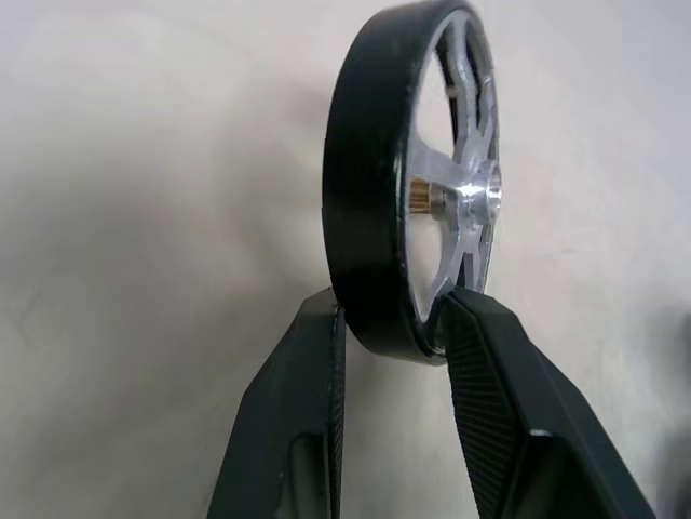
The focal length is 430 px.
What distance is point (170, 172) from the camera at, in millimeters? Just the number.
117
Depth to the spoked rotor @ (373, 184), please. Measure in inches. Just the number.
2.5
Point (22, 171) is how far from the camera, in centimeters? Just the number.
10.0
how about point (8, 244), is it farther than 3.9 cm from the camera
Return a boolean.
true
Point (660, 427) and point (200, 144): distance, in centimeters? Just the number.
19.6
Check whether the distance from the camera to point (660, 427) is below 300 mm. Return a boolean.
true
